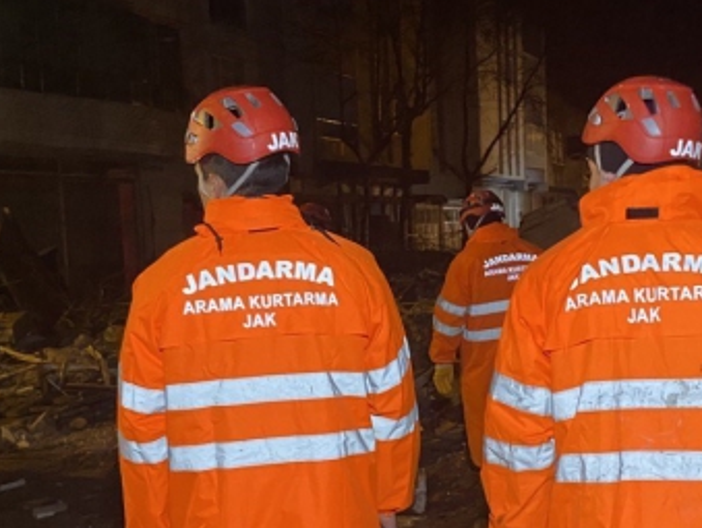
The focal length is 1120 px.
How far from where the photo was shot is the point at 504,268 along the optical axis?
676 centimetres

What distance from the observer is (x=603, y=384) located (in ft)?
8.00

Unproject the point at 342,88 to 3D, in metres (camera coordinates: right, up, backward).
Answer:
(-0.22, 5.88, -38.27)

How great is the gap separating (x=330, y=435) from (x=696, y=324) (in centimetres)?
105

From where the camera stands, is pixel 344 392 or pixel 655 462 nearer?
pixel 655 462

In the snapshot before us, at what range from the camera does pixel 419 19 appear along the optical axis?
36436 millimetres

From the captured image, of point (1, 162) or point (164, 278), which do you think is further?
point (1, 162)

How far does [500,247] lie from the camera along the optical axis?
6864 millimetres

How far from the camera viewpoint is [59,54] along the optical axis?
86.2 ft

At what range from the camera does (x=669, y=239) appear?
2454mm

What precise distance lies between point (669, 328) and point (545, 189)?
52.1 metres

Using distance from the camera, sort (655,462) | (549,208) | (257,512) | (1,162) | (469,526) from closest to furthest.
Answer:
1. (655,462)
2. (257,512)
3. (469,526)
4. (549,208)
5. (1,162)

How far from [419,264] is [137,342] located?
29133 millimetres

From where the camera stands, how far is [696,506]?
232cm

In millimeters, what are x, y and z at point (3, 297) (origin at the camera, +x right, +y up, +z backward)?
(-4587, -462, -15536)

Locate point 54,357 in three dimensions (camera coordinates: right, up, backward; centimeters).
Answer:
(-347, -112, -1370)

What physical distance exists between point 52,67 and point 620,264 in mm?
24730

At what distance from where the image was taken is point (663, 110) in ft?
8.56

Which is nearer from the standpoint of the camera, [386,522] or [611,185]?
[611,185]

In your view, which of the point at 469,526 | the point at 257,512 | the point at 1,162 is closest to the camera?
the point at 257,512

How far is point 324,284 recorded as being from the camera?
3.02 metres

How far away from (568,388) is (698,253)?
1.38ft

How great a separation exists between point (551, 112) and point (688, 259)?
53.5 meters
